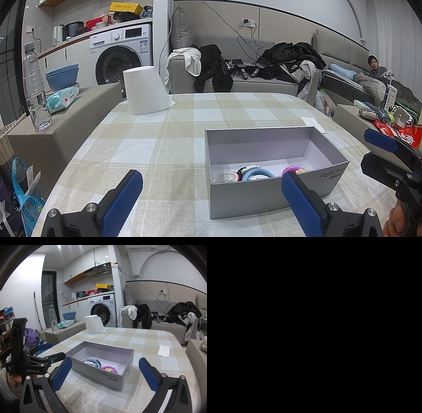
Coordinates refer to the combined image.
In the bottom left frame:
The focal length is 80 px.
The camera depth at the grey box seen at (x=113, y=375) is 5.4 inches.
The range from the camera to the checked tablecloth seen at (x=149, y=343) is 13.5 inches.
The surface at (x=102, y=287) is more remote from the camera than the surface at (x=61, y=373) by 53.7 inches.
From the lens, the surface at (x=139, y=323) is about 43.1 inches away.
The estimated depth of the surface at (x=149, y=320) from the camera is 41.9 inches.
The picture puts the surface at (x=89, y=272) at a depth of 59.7 inches.
